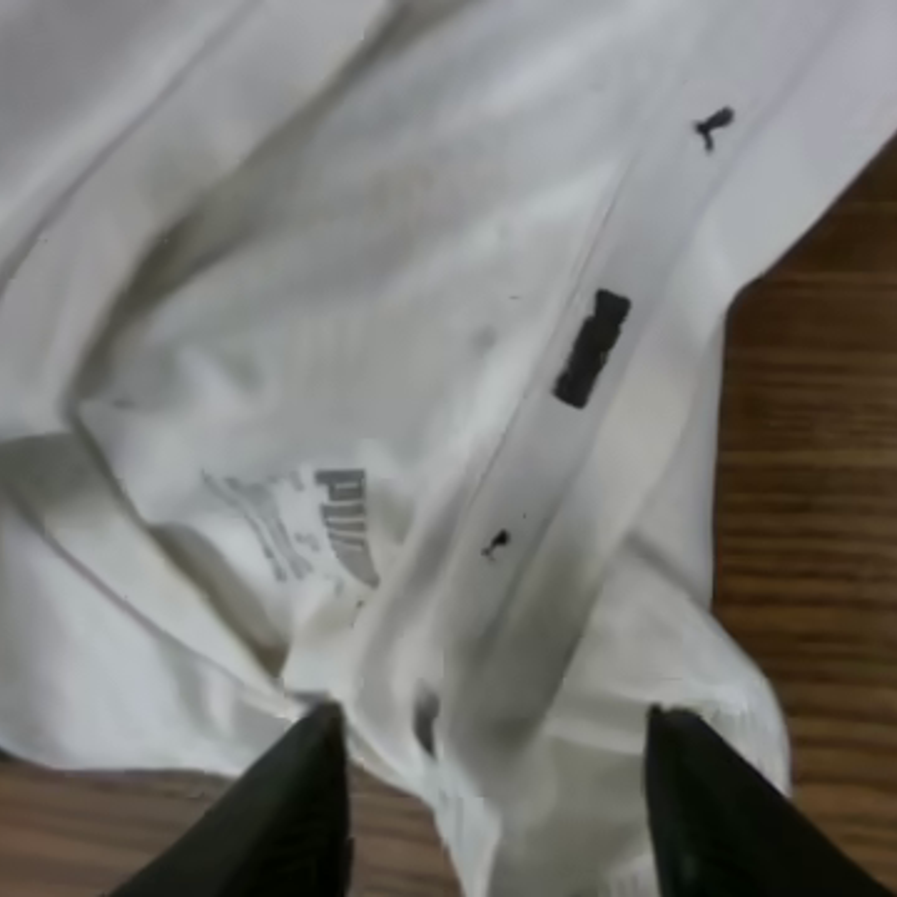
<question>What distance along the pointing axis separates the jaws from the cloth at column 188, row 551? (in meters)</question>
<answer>approximately 0.04m</answer>
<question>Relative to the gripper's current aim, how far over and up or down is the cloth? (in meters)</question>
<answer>left: 0.05m and up: 0.00m</answer>
